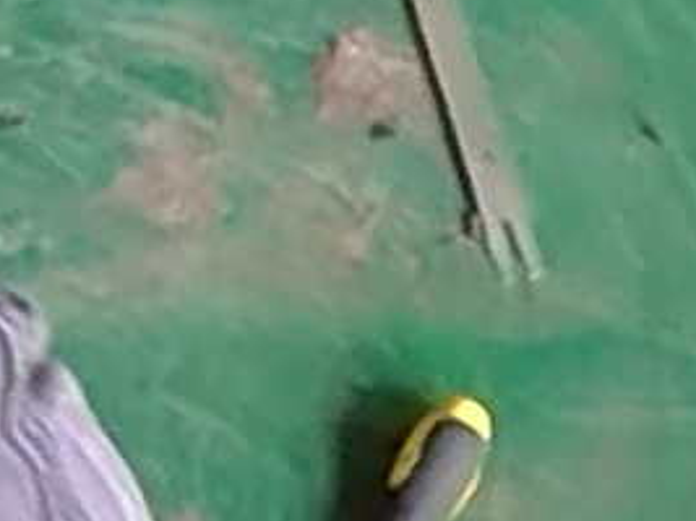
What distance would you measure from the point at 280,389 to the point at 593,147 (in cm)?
19.9

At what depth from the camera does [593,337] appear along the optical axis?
2.914ft

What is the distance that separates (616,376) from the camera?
34.68 inches

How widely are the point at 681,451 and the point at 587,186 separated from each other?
0.137 metres

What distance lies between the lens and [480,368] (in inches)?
34.52

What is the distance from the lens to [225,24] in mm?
935

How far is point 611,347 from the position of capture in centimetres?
88.7

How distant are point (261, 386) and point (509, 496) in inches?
4.74

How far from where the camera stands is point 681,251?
912mm

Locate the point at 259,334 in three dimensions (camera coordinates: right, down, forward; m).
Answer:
(-0.040, 0.034, 0.871)

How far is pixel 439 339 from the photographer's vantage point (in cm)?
87.9

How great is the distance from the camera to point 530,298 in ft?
2.936

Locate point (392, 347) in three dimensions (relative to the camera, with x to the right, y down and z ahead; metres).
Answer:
(0.020, 0.040, 0.876)

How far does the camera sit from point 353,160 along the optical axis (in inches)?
35.80

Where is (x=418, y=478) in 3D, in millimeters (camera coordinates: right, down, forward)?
(30, 93, 821)
